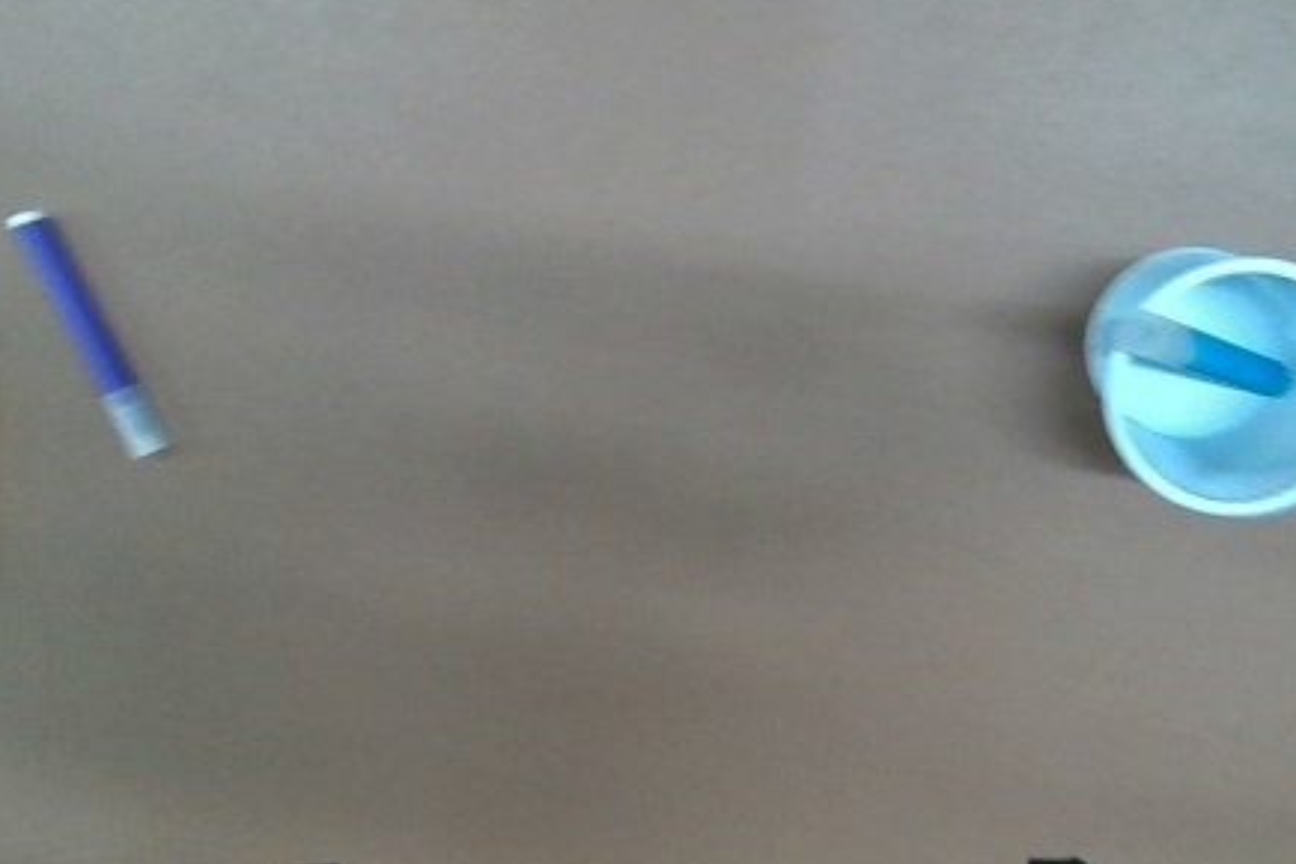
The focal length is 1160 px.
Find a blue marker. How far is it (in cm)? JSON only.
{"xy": [37, 233], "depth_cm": 56.6}
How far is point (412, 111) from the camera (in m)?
0.524
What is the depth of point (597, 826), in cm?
59.6
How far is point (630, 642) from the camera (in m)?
0.567
